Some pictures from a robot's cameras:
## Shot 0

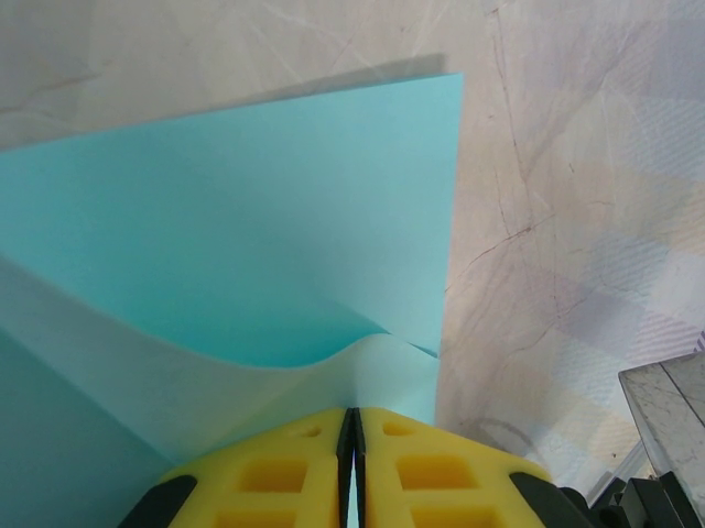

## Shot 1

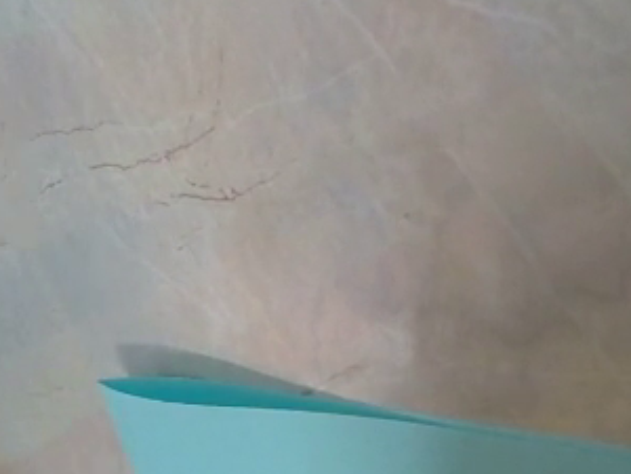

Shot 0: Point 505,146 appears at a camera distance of 9.7 cm.
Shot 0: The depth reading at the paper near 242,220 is 6.1 cm.
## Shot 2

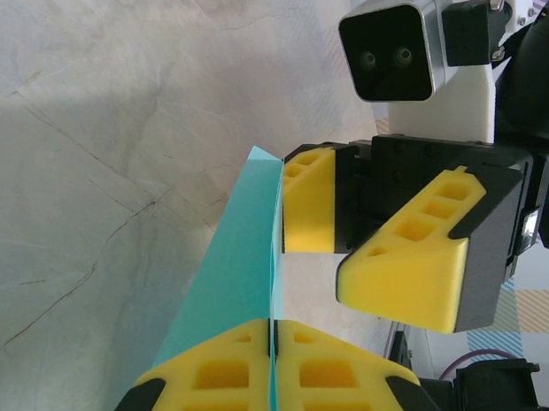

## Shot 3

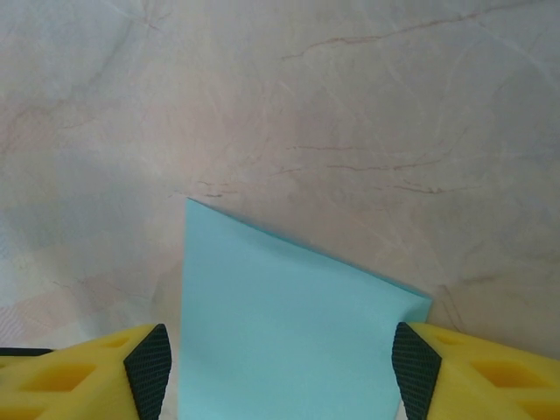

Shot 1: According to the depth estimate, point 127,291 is 11.8 cm from the camera.
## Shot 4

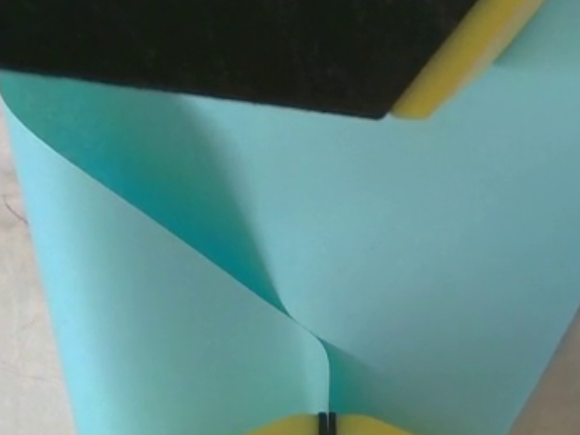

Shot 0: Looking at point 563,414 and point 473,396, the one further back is point 563,414.
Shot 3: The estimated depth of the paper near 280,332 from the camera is 12.1 cm.
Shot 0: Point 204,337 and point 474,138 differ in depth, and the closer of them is point 204,337.
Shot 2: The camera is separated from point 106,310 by 11.7 cm.
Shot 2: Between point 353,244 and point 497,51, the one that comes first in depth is point 497,51.
